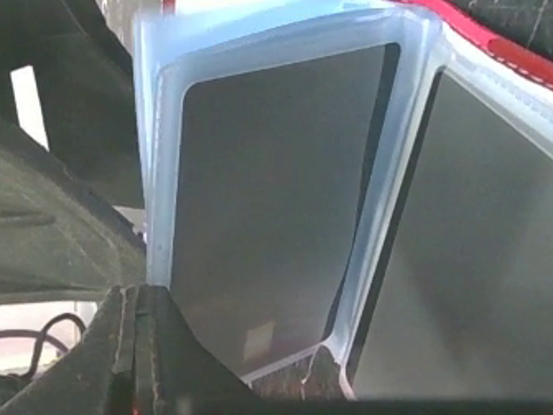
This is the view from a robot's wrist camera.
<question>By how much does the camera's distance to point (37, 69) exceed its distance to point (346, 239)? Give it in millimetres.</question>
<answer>64</answer>
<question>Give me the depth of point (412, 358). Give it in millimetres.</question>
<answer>161</answer>
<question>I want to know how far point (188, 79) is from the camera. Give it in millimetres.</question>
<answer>127</answer>
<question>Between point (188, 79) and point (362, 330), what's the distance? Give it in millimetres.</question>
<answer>82</answer>
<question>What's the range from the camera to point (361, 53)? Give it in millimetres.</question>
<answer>144</answer>
